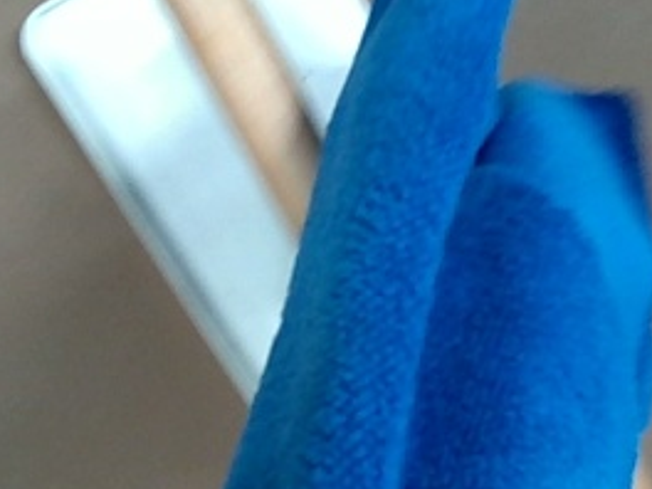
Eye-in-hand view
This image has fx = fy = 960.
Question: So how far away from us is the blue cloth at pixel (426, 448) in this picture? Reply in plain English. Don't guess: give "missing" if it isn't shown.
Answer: Depth: 13.3 cm.

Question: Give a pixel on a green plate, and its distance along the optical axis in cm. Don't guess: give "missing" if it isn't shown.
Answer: missing

